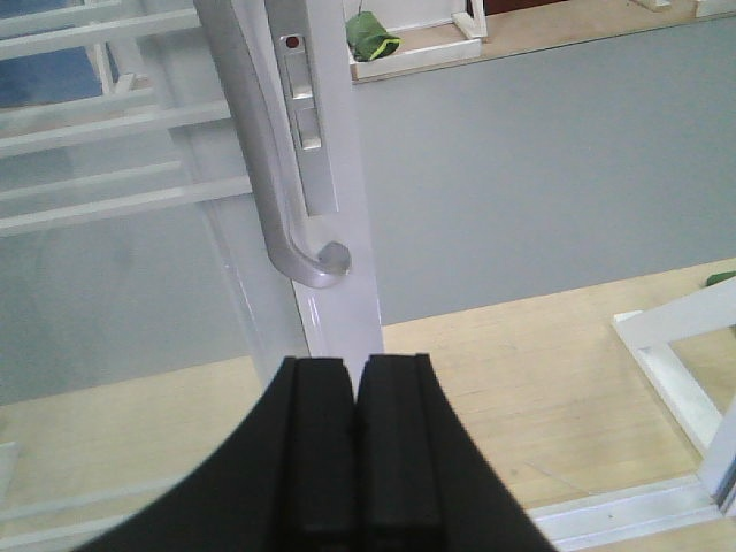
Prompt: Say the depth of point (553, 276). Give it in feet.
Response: 5.0

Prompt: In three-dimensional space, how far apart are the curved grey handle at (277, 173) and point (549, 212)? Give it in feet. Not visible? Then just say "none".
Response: 4.9

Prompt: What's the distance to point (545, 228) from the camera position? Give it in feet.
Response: 5.5

